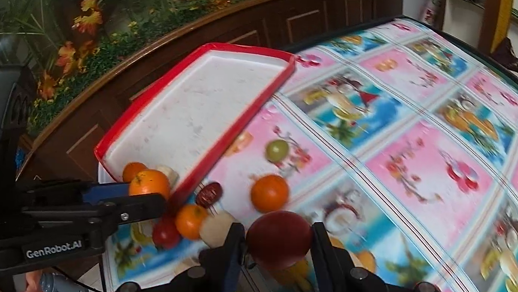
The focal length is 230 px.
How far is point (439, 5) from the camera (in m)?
0.81
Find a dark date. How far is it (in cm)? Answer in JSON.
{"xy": [209, 191], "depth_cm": 22.0}
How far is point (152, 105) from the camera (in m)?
0.34
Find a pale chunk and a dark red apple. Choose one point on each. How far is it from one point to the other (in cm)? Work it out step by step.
Pale chunk: pixel (214, 229), depth: about 18.3 cm
Dark red apple: pixel (278, 240), depth: about 10.8 cm
Gap across the image: about 5.4 cm
Depth gap = 18.3 - 10.8 = 7.5 cm
Straight-line distance = sqrt(gap across the image^2 + depth gap^2) = sqrt(5.4^2 + 7.5^2) = 9.2 cm
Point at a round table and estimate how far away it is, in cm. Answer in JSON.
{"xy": [447, 157], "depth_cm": 20.9}
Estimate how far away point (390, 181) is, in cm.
20.8
